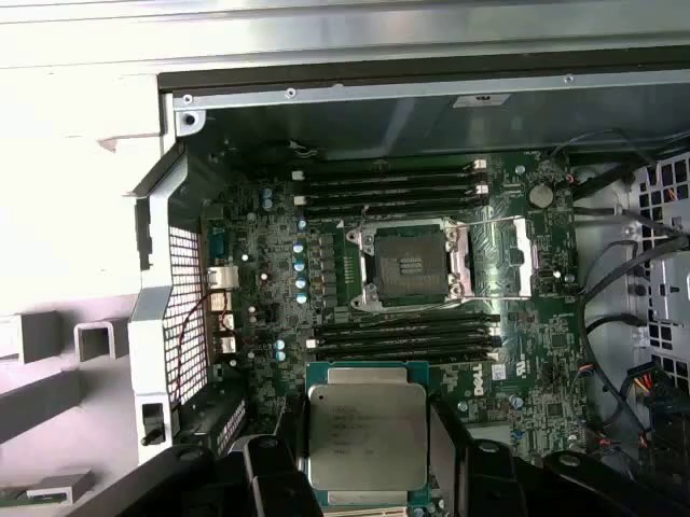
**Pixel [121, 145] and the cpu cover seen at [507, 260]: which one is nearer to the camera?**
pixel [121, 145]

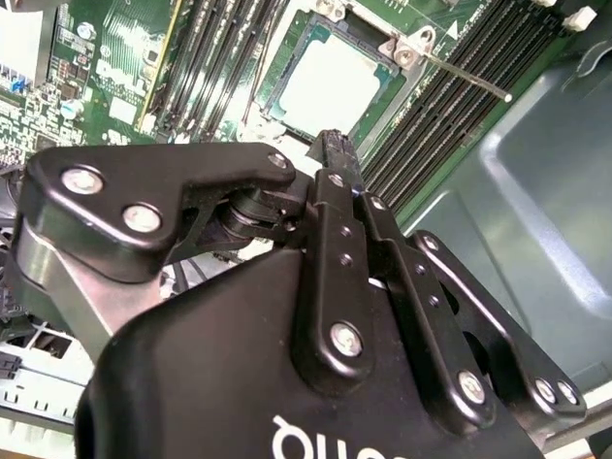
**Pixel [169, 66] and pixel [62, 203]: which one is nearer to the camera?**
pixel [62, 203]

